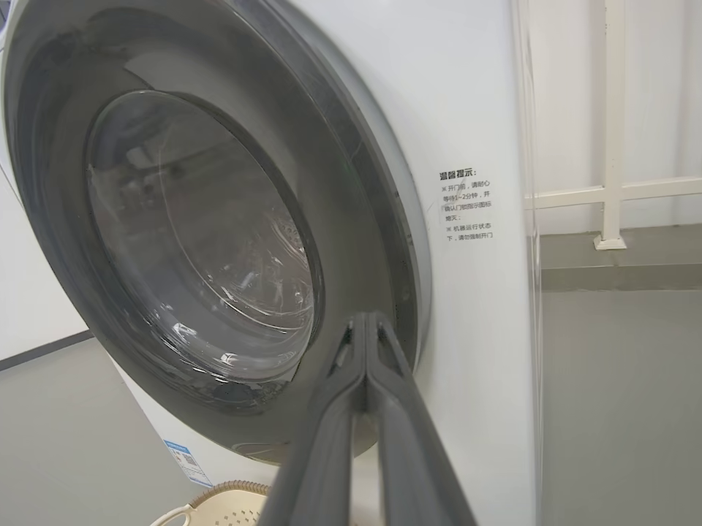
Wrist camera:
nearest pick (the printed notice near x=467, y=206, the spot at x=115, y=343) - the printed notice near x=467, y=206
